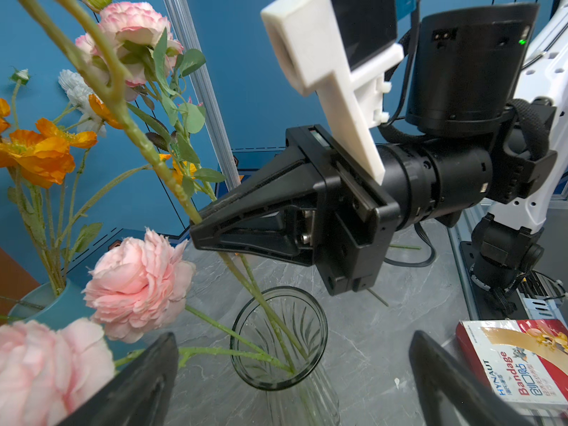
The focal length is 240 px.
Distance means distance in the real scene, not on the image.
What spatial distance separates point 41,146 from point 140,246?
202mm

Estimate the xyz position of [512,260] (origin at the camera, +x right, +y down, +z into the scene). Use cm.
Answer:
(36.8, 7.1, 36.9)

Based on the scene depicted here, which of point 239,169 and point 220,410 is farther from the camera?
point 239,169

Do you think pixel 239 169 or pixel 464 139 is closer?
pixel 464 139

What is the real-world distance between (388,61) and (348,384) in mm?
424

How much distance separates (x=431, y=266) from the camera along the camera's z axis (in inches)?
20.20

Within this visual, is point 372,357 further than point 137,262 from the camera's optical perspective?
Yes

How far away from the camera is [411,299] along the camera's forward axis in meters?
0.465

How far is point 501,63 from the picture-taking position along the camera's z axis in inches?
4.74

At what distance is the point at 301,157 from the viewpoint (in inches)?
5.72

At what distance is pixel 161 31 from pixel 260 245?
21.6cm

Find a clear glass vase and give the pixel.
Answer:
(279, 337)

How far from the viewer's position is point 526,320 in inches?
13.78

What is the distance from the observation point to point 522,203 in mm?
337

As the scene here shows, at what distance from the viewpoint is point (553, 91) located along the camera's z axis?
0.671ft

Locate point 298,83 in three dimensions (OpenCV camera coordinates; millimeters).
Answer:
(6, -50, 99)

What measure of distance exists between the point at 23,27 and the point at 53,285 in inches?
16.42

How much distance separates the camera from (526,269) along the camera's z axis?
1.224 ft
